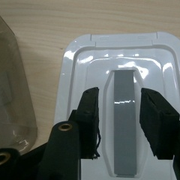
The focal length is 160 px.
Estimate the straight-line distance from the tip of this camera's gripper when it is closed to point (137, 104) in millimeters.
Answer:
96

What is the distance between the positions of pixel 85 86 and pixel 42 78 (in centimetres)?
6.4

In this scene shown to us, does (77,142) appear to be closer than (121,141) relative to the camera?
Yes

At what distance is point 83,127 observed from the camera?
7.6 cm

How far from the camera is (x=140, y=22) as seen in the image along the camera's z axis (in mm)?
238

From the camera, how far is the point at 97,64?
0.734ft

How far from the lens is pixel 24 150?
206 millimetres

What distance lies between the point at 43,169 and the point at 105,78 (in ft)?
0.565

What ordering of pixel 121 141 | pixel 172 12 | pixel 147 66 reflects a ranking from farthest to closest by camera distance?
1. pixel 172 12
2. pixel 147 66
3. pixel 121 141

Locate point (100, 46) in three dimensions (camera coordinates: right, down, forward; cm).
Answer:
(1.5, -6.1, 22.7)

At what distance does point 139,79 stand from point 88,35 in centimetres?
9.6

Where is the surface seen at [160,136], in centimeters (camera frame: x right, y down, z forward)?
(3.2, 2.1, 7.1)

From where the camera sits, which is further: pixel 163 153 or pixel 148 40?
pixel 148 40

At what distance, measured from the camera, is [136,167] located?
0.173 metres

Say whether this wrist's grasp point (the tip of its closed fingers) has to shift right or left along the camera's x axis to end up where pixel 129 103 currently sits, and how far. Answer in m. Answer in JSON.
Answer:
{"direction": "right", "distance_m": 0.025}

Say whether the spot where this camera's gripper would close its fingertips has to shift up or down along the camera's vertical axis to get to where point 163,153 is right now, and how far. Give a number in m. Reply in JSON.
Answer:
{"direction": "down", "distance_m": 0.023}

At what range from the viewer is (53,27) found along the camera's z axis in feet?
0.858

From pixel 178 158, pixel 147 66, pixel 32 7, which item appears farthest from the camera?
pixel 32 7

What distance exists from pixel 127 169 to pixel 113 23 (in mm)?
201

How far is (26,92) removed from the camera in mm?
232

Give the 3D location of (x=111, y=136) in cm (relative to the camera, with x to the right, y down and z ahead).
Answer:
(2.6, 5.5, 19.2)

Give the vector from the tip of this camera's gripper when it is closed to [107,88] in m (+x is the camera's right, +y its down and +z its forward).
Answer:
(0.004, -0.008, 0.100)

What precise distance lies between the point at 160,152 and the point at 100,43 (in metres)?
0.182

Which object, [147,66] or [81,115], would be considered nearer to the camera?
[81,115]

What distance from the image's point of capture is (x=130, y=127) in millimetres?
174

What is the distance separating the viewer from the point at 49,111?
0.720ft

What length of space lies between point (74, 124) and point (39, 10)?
10.38 inches
